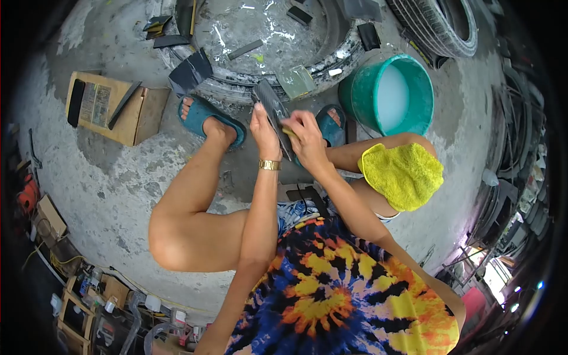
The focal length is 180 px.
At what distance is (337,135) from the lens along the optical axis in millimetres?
634

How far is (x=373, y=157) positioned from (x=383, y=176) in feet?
0.15

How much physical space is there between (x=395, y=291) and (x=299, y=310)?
13.7 cm

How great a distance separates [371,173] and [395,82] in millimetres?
432

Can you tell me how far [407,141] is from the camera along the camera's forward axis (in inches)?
12.64

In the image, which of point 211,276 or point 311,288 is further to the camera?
point 211,276

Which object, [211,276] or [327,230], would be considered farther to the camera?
[211,276]

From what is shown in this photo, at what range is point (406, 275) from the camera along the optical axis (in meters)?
0.20

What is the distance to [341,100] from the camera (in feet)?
1.97

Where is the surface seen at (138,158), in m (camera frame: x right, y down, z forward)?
(-0.583, -0.069, 0.563)

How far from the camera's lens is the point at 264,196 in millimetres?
374

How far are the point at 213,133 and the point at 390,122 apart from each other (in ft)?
2.04

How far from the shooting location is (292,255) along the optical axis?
1.034 feet

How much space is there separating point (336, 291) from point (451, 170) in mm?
1435

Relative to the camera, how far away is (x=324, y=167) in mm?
377

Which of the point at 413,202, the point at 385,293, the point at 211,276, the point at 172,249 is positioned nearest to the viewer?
the point at 385,293

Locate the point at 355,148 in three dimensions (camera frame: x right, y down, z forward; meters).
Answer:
(0.189, -0.069, 0.446)

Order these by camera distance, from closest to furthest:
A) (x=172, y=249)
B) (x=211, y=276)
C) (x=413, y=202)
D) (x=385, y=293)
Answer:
(x=385, y=293) < (x=172, y=249) < (x=413, y=202) < (x=211, y=276)

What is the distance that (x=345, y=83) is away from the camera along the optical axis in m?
0.54

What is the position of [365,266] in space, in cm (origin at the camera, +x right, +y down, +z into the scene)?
(12.5, 13.9, 22.9)

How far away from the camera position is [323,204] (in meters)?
0.47

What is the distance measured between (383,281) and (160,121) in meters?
0.75
